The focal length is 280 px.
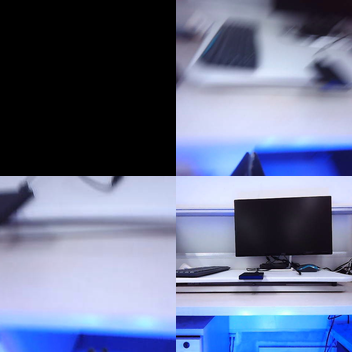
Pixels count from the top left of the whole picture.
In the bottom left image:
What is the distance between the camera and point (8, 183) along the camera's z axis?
23.72 inches

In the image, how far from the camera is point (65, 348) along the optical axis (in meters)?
1.112

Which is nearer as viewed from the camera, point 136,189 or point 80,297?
point 80,297

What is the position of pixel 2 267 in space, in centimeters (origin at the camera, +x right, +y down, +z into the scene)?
(-13.1, 0.4, 46.4)

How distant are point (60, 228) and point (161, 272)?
0.194 metres

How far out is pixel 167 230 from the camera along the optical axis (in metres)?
0.427

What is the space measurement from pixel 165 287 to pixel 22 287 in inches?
7.66

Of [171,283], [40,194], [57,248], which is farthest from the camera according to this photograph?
[40,194]

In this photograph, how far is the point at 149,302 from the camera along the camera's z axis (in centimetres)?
32.5

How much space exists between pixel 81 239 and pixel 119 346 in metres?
0.806

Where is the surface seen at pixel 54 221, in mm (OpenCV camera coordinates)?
(-53, -67, 463)

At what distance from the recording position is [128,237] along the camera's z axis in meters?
0.442

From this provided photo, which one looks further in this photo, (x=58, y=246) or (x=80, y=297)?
(x=58, y=246)

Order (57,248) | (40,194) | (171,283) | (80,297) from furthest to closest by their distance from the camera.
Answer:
(40,194) > (57,248) > (80,297) > (171,283)

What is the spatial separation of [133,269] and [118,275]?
0.022 metres

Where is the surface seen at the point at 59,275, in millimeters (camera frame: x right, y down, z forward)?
(-40, 16, 409)

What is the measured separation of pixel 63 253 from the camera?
17.71 inches

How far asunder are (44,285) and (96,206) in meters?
0.134

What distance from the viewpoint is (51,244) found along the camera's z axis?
481 millimetres

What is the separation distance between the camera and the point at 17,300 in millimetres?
391

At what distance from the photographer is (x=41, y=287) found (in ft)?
1.310

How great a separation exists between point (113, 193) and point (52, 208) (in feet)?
0.319

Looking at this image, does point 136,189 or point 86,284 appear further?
point 136,189
